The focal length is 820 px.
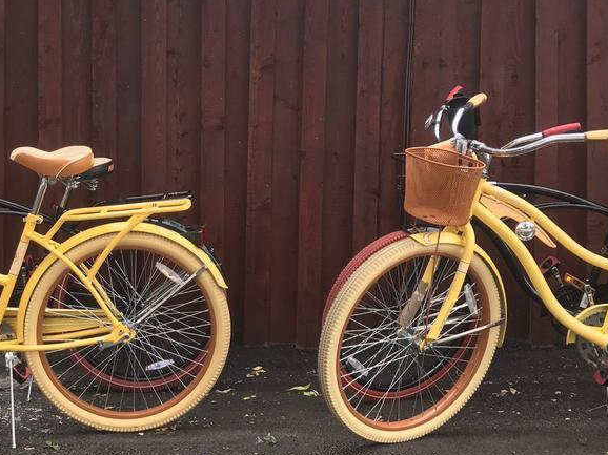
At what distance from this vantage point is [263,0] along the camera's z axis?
413 centimetres

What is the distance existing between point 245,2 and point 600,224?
2117 millimetres

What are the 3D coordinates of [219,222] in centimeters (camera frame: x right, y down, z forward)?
(-44, -3, 423)

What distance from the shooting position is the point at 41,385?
10.5 feet

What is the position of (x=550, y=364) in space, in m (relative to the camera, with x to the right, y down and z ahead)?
(1.20, 0.66, 4.16)

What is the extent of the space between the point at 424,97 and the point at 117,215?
5.84 ft

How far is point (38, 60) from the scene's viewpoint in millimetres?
4093

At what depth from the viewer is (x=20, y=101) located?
4131 millimetres

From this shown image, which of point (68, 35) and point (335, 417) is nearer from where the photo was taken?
point (335, 417)

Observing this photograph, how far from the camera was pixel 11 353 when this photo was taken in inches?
125

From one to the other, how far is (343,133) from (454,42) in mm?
733

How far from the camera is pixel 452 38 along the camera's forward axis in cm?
421

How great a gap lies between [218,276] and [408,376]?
99 centimetres

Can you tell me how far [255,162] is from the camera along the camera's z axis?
165 inches

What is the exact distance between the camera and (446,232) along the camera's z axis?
3.08 metres

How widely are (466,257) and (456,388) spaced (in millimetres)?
556

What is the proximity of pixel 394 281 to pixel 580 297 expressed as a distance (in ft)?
2.47

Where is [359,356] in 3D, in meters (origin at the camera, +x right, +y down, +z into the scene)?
(0.24, 0.57, 3.72)

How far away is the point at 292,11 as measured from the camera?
4154 mm
